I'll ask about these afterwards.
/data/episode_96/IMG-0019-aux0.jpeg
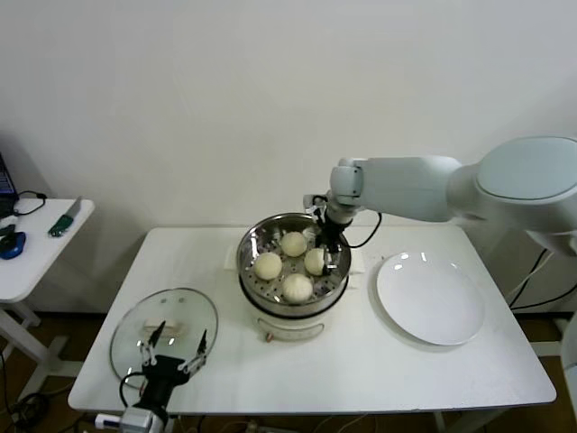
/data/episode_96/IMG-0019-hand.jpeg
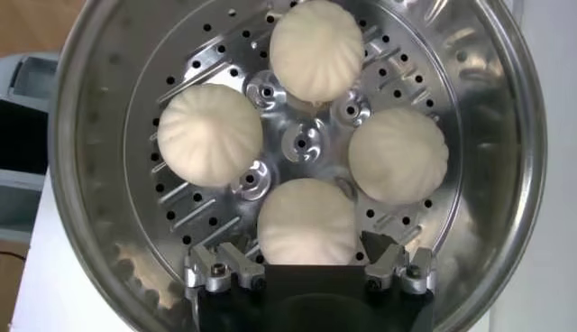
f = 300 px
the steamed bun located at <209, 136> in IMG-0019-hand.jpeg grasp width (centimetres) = 7.2
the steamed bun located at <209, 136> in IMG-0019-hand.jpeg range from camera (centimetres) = 19.1
